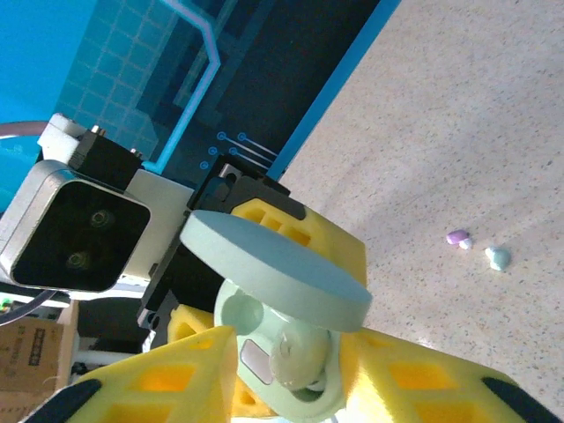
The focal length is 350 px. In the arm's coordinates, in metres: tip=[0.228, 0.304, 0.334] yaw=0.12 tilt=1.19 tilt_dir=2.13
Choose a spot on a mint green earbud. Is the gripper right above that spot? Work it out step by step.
Mint green earbud: pixel (300, 357)
Going straight down, the gripper lands at: (307, 346)
Gap right in the picture: about -0.002 m
Gap up in the picture: about -0.003 m
Picture right, in the arm's axes = (cos(yaw), sin(yaw)) = (cos(0.12), sin(0.12)) = (0.993, 0.120)
Picture up, in the arm's axes = (-sin(yaw), cos(yaw)) = (-0.120, 0.993)
Move = gap right * picture right + gap up * picture up = -0.002 * (0.993, 0.120) + (-0.003) * (-0.120, 0.993) = (-0.002, -0.003) m
Goal = tip + move = (0.228, 0.304) + (-0.002, -0.003) = (0.226, 0.301) m
Length of the move = sqrt((-0.002)^2 + (-0.003)^2) = 0.004 m
Lined up (within 0.02 m)? 0.004 < 0.02, so yes
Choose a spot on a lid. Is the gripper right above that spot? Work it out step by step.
Lid: pixel (273, 269)
Going straight down, the gripper lands at: (307, 346)
Gap right in the picture: about 0.016 m (measured parallel to the ground, though from here the point appears left of the landing spot)
Gap up in the picture: about 0.011 m
Picture right, in the arm's axes = (cos(yaw), sin(yaw)) = (cos(0.12), sin(0.12)) = (0.993, 0.120)
Picture up, in the arm's axes = (-sin(yaw), cos(yaw)) = (-0.120, 0.993)
Move = gap right * picture right + gap up * picture up = 0.016 * (0.993, 0.120) + 0.011 * (-0.120, 0.993) = (0.015, 0.013) m
Goal = tip + move = (0.228, 0.304) + (0.015, 0.013) = (0.243, 0.317) m
Length of the move = sqrt(0.015^2 + 0.013^2) = 0.01985 m
Lined up (within 0.02 m)? 0.01985 < 0.02, so yes
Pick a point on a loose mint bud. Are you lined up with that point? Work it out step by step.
Loose mint bud: pixel (499, 257)
Going straight down, the gripper lands at: (307, 346)
Gap right in the picture: about -0.020 m (measured parallel to the ground, though from here the point appears right of the landing spot)
Gap up in the picture: about 0.124 m
Picture right, in the arm's axes = (cos(yaw), sin(yaw)) = (cos(0.12), sin(0.12)) = (0.993, 0.120)
Picture up, in the arm's axes = (-sin(yaw), cos(yaw)) = (-0.120, 0.993)
Move = gap right * picture right + gap up * picture up = -0.020 * (0.993, 0.120) + 0.124 * (-0.120, 0.993) = (-0.035, 0.121) m
Goal = tip + move = (0.228, 0.304) + (-0.035, 0.121) = (0.193, 0.425) m
Length of the move = sqrt((-0.035)^2 + 0.121^2) = 0.126 m
Lined up (within 0.02 m)? 0.126 >= 0.02, so no
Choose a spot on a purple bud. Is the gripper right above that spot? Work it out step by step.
Purple bud: pixel (456, 237)
Going straight down, the gripper lands at: (307, 346)
Gap right in the picture: about -0.053 m (measured parallel to the ground, though from here the point appears right of the landing spot)
Gap up in the picture: about 0.157 m
Picture right, in the arm's axes = (cos(yaw), sin(yaw)) = (cos(0.12), sin(0.12)) = (0.993, 0.120)
Picture up, in the arm's axes = (-sin(yaw), cos(yaw)) = (-0.120, 0.993)
Move = gap right * picture right + gap up * picture up = -0.053 * (0.993, 0.120) + 0.157 * (-0.120, 0.993) = (-0.071, 0.150) m
Goal = tip + move = (0.228, 0.304) + (-0.071, 0.150) = (0.157, 0.454) m
Length of the move = sqrt((-0.071)^2 + 0.150^2) = 0.166 m
Lined up (within 0.02 m)? 0.166 >= 0.02, so no
